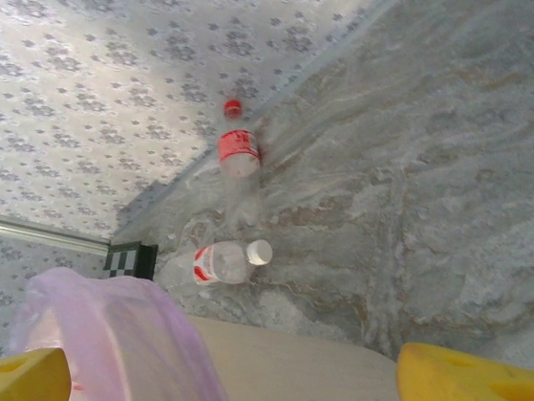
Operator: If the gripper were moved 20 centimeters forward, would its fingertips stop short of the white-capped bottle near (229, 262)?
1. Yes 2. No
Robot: 1. Yes
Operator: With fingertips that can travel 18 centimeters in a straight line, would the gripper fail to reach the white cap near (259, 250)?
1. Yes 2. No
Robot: 1. Yes
